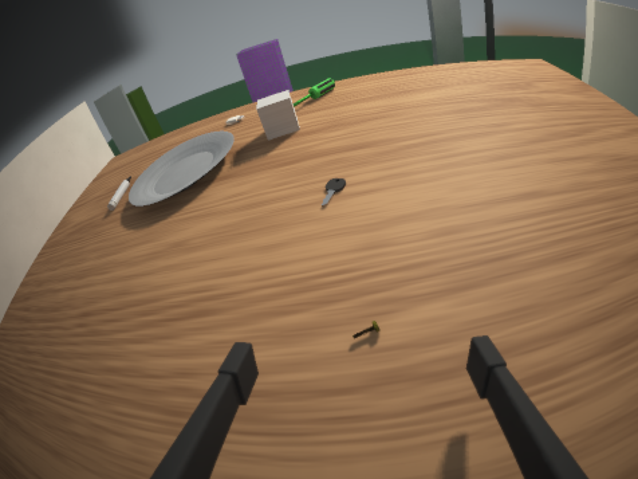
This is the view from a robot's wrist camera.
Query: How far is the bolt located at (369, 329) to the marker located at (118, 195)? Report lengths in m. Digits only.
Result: 0.456
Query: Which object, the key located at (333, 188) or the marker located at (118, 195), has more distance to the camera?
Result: marker
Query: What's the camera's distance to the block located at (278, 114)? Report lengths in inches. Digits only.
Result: 15.4
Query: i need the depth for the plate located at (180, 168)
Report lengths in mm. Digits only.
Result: 431
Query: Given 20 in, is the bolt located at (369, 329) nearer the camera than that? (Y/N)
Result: Y
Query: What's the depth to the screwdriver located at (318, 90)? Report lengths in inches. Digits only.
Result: 18.7
